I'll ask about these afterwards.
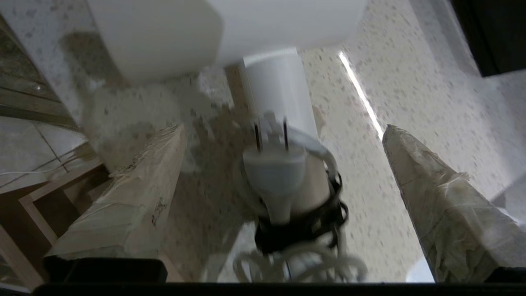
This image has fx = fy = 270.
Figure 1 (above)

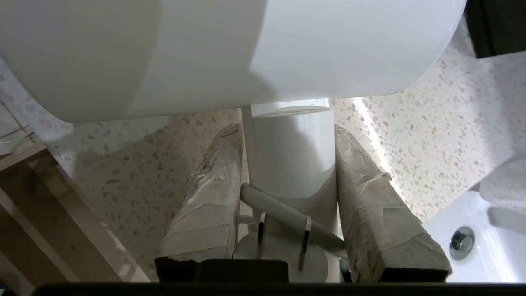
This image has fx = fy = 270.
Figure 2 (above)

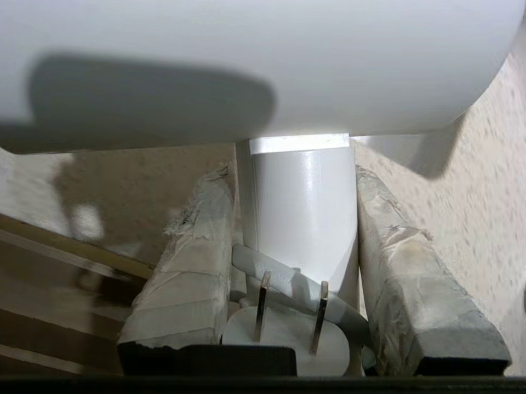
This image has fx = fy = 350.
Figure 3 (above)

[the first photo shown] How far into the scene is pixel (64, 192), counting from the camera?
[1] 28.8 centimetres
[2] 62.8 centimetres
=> 2
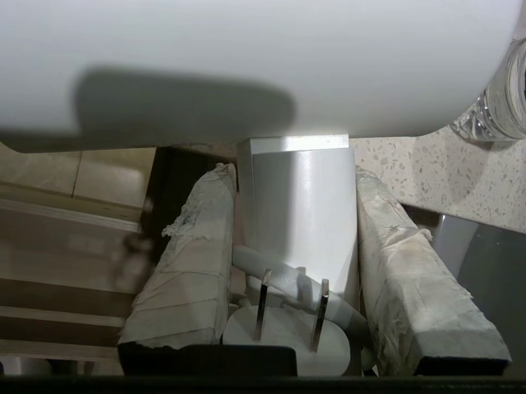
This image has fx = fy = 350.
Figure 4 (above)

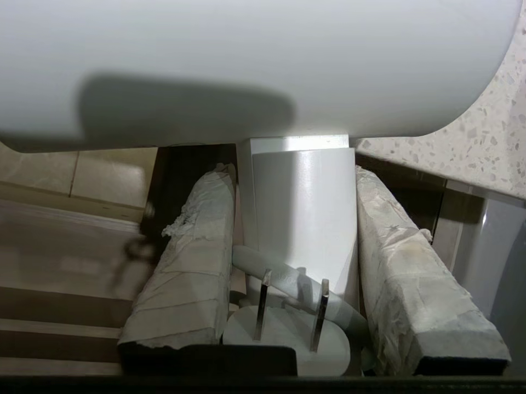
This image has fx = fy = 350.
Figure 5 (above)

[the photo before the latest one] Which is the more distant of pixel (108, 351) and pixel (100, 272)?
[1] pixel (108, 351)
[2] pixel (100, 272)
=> 2
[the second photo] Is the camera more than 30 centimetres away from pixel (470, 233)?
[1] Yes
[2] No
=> 1
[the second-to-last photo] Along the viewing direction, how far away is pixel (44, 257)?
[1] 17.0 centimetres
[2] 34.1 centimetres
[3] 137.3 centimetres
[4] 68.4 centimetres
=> 4
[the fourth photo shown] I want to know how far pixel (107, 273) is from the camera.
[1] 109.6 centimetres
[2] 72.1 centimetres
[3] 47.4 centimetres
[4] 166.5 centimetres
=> 2
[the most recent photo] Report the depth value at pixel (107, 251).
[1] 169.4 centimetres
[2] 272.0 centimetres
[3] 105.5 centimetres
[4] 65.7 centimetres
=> 4
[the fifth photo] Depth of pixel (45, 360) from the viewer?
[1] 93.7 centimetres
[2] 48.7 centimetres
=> 2
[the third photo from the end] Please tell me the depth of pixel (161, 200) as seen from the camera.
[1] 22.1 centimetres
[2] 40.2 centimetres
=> 1
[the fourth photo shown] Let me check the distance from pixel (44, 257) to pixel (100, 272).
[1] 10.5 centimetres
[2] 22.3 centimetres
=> 1
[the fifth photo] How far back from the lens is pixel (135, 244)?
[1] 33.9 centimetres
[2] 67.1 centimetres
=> 2
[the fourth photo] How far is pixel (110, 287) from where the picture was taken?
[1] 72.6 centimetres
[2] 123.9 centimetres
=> 1
